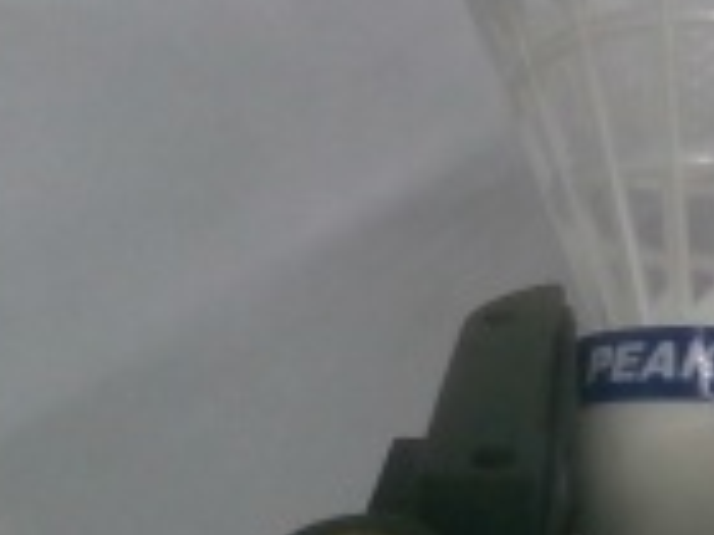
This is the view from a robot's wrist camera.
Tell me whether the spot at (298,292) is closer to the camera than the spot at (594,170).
No.
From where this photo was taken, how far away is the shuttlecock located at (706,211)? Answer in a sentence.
By my estimate, the shuttlecock located at (706,211) is 0.073m from the camera.
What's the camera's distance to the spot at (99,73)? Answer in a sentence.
The z-distance from the camera to the spot at (99,73) is 0.163m.
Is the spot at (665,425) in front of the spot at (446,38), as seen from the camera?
Yes.
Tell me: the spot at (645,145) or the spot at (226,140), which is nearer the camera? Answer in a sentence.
Of the spot at (645,145) and the spot at (226,140), the shallower in depth is the spot at (645,145).
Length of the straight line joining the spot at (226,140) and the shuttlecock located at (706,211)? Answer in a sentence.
distance from the spot at (226,140) to the shuttlecock located at (706,211) is roughly 0.096m
